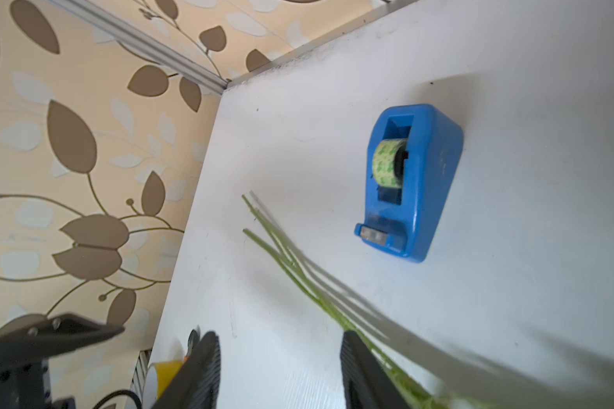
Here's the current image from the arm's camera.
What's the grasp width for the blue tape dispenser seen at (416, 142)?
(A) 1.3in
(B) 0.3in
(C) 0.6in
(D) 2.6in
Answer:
D
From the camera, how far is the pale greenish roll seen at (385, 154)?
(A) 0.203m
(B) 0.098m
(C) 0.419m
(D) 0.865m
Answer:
A
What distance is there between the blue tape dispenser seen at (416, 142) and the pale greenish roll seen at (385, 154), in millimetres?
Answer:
22mm
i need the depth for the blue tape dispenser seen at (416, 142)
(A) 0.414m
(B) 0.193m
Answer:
B
